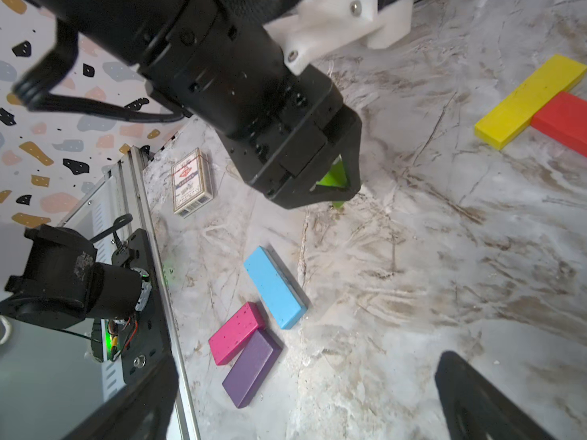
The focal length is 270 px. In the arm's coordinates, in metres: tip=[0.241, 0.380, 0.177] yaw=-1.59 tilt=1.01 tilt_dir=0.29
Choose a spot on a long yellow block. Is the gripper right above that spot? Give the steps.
Long yellow block: at (556, 77)
Where the gripper would land: (392, 365)
Error right in the image ≈ 0.171 m
Error up in the image ≈ 0.206 m
Image right, in the arm's axes = (cos(yaw), sin(yaw)) = (cos(-1.59), sin(-1.59)) = (-0.019, -1.000)
Image up, in the arm's axes = (-sin(yaw), cos(yaw)) = (1.000, -0.019)
Move = error right × image right + error up × image up = 0.171 × (-0.019, -1.000) + 0.206 × (1.000, -0.019) = (0.203, -0.175) m
Target = tip + move = (0.241, 0.380) + (0.203, -0.175) = (0.444, 0.205) m
Distance to move = √(0.203² + (-0.175)²) = 0.268 m
Lined up (within 0.02 m)? 0.268 ≥ 0.02, so no
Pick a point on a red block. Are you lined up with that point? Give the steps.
Red block: at (580, 125)
Where the gripper would land: (392, 365)
Error right in the image ≈ 0.170 m
Error up in the image ≈ 0.157 m
Image right, in the arm's axes = (cos(yaw), sin(yaw)) = (cos(-1.59), sin(-1.59)) = (-0.019, -1.000)
Image up, in the arm's axes = (-sin(yaw), cos(yaw)) = (1.000, -0.019)
Move = error right × image right + error up × image up = 0.170 × (-0.019, -1.000) + 0.157 × (1.000, -0.019) = (0.154, -0.173) m
Target = tip + move = (0.241, 0.380) + (0.154, -0.173) = (0.395, 0.207) m
Distance to move = √(0.154² + (-0.173)²) = 0.232 m
Lined up (within 0.02 m)? 0.232 ≥ 0.02, so no
